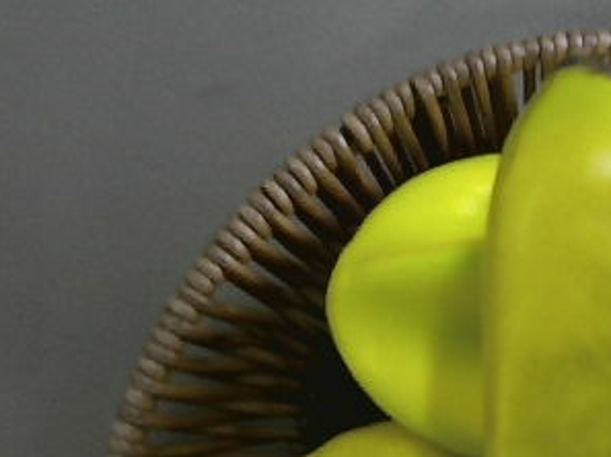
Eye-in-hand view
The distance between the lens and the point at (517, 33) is 24 cm.
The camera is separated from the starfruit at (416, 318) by 18 cm.
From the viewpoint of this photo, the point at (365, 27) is 24 cm away.
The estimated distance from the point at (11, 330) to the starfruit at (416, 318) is 11 cm.
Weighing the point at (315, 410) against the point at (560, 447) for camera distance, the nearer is the point at (560, 447).
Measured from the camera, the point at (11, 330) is 24 cm away.
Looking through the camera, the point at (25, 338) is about 24 cm away.
